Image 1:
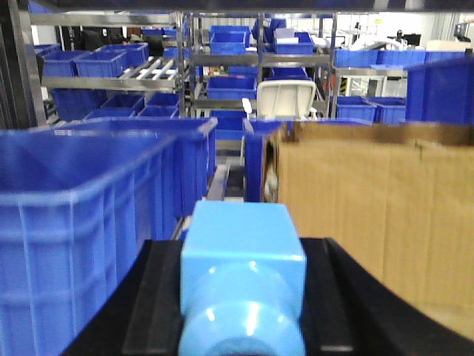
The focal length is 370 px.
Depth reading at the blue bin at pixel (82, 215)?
29 centimetres
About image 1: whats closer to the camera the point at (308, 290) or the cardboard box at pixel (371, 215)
the point at (308, 290)
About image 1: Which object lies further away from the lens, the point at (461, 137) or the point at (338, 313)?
the point at (461, 137)
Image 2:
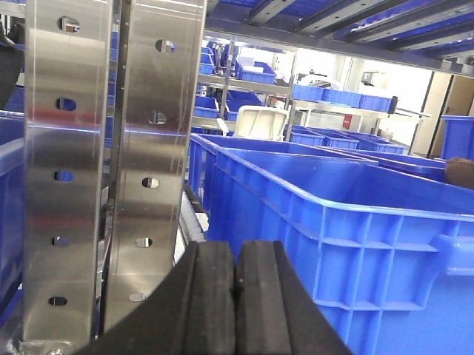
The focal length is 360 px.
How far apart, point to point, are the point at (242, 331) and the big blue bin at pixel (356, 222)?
22 centimetres
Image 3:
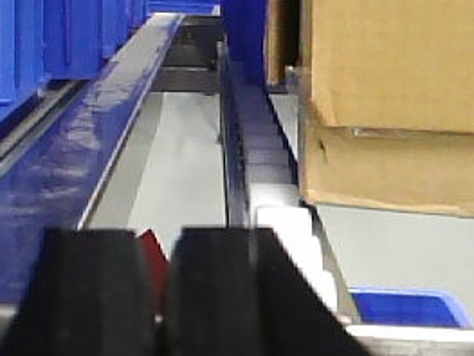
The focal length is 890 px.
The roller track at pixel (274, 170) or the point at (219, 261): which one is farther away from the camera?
the roller track at pixel (274, 170)
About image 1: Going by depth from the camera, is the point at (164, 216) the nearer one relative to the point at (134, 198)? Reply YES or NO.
NO
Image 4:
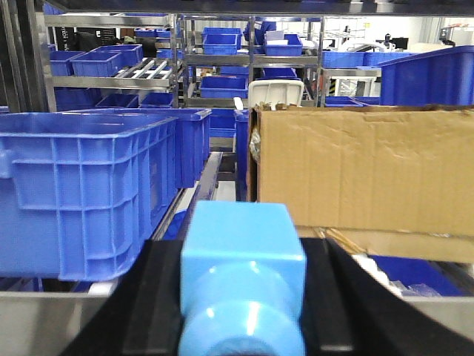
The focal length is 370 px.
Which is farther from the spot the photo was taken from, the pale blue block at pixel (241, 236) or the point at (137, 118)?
the point at (137, 118)
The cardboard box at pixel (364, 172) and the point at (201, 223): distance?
42 centimetres
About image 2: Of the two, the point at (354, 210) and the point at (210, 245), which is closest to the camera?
the point at (210, 245)
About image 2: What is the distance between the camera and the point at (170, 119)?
25 centimetres
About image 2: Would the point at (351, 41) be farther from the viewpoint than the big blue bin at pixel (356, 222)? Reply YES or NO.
YES
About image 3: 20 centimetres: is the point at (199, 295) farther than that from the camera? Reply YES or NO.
NO
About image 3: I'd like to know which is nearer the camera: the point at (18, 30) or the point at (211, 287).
the point at (211, 287)
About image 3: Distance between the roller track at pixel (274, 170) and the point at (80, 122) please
10 centimetres
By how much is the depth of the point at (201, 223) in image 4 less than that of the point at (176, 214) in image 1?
60 centimetres
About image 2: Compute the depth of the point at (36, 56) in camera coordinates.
22 centimetres
